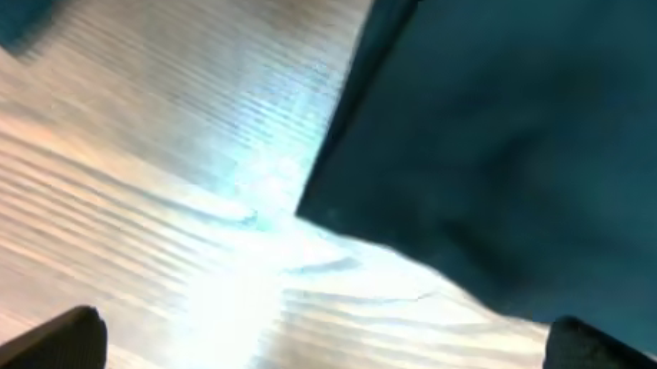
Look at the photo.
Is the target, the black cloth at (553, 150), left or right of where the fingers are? Right.
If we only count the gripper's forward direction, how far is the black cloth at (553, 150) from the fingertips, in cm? ~5.4 cm.
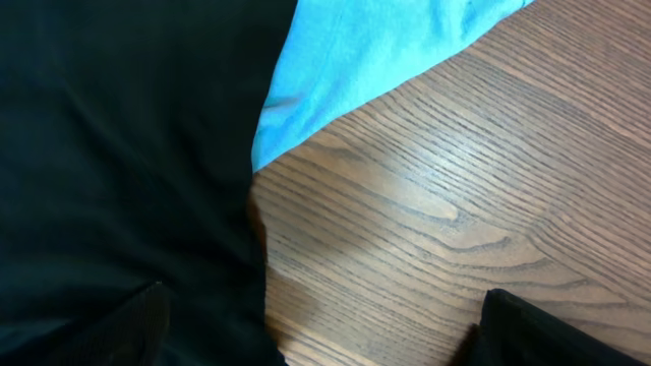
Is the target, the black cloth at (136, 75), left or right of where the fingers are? Left.
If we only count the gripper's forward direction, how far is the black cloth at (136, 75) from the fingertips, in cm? ~12.8 cm.
